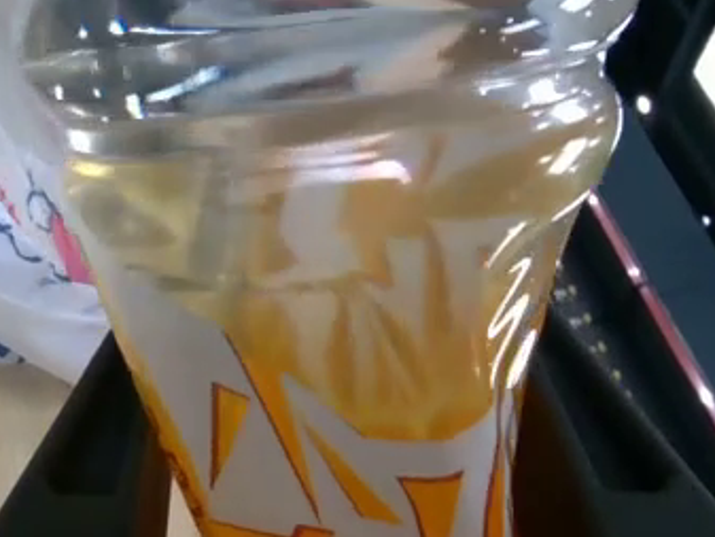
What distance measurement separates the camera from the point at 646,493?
82 mm

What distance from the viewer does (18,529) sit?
0.229 feet

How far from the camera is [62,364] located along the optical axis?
21.6 cm

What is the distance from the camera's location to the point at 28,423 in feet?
0.760

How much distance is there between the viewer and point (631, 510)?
0.259 feet

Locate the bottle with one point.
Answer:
[329, 334]

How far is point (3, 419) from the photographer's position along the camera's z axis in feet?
0.710
